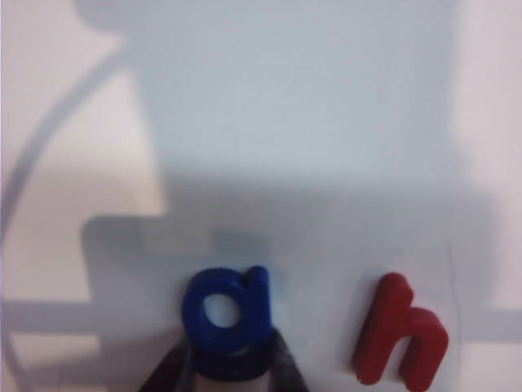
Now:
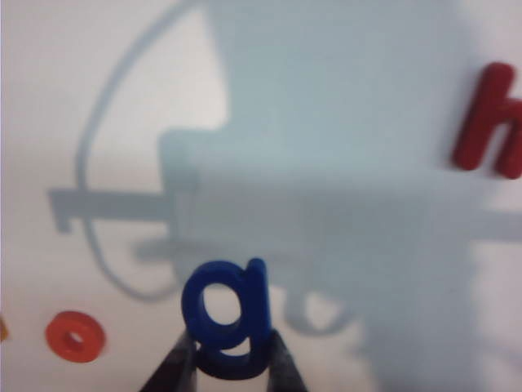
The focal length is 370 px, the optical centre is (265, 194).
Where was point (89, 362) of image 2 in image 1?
out of view
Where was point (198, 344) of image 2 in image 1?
on the gripper
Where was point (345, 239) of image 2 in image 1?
out of view
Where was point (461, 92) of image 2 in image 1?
[353, 297]
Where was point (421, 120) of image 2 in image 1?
[312, 323]
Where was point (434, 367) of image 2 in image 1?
out of view
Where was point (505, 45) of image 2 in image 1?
[397, 253]
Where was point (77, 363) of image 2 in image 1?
out of view
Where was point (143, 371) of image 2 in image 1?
out of view
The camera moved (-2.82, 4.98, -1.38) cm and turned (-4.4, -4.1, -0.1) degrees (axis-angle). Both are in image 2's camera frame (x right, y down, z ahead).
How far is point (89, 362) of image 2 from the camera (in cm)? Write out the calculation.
In image 1: out of view, so can't triangulate
Depth by eye ≈ 17.0 cm
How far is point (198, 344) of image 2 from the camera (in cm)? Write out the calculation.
In image 1: it moves with the camera, so can't triangulate
Depth by eye ≈ 9.6 cm
